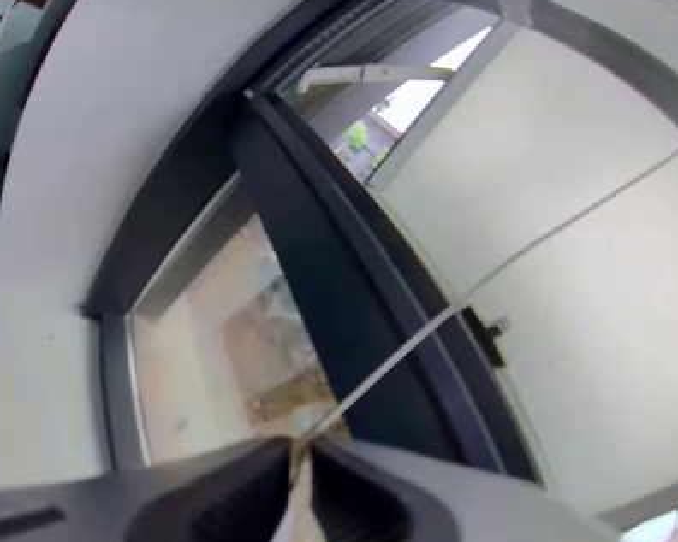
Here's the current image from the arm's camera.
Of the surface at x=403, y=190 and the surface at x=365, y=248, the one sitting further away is the surface at x=403, y=190.
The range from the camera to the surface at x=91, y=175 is 32.8 cm.
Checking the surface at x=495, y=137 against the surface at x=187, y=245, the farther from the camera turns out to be the surface at x=187, y=245.
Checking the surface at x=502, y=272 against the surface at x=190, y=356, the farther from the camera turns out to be the surface at x=190, y=356.
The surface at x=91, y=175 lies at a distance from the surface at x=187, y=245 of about 24.6 cm.
